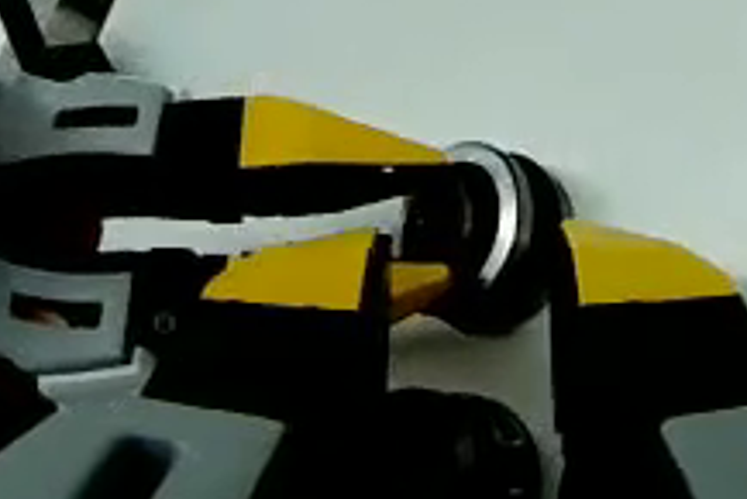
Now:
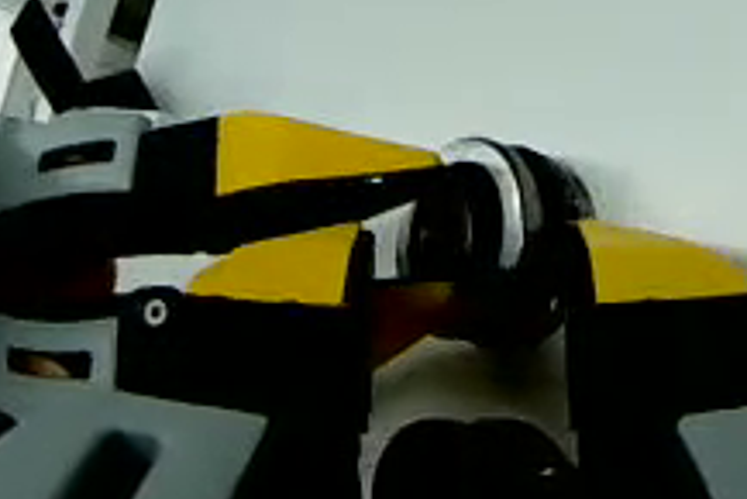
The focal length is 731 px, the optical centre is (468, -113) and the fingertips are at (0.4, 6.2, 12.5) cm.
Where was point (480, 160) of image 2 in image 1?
[480, 162]
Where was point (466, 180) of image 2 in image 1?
[467, 178]
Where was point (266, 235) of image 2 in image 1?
[277, 214]
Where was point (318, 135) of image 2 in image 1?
[338, 124]
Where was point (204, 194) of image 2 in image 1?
[225, 166]
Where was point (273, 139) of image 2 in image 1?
[297, 123]
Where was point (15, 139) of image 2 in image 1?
[31, 94]
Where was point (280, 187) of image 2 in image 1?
[299, 166]
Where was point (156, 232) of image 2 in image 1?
[168, 194]
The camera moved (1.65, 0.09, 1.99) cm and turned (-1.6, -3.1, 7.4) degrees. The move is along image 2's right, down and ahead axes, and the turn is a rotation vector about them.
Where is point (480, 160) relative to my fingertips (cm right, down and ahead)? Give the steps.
In image 1: (480, 162)
Lens distortion: small
Corrected for the turn = (480, 162) rotated by (1.6, 3.1, -7.4) degrees = (553, 134)
Disparity in x = 553 - 480 = 73 px
Pixels from centre = 553 - 468 = 85 px
Depth = (focal length * move right - pixels from centre * move ahead) / disparity = (731 * 1.65 - 85 * 1.99) / 73 = (1206.15 - 169.15) / 73 = 1037 / 73 = 14.2 cm
Right of the camera ≈ 0.2 cm
Down from the camera ≈ 5.6 cm
Offset = (right, down, depth) - fingertips = (0.2, 5.6, 14.2) - (0.4, 6.2, 12.5) = (-0.2, -0.6, 1.7) cm
Between the fingers? no
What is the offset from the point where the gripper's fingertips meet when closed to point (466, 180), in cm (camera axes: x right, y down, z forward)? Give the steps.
In image 1: (467, 178)
Lens distortion: significant, but it mostly cancels in the depth
Corrected for the turn = (467, 178) rotated by (1.6, 3.1, -7.4) degrees = (542, 151)
Disparity in x = 542 - 466 = 76 px
Pixels from centre = 542 - 468 = 74 px
Depth = (focal length * move right - pixels from centre * move ahead) / disparity = (731 * 1.65 - 74 * 1.99) / 76 = (1206.15 - 147.26) / 76 = 1058.89 / 76 = 13.9 cm
Right of the camera ≈ 0.0 cm
Down from the camera ≈ 5.9 cm
Offset = (right, down, depth) - fingertips = (0.0, 5.9, 13.9) - (0.4, 6.2, 12.5) = (-0.4, -0.3, 1.4) cm
Between the fingers? maybe
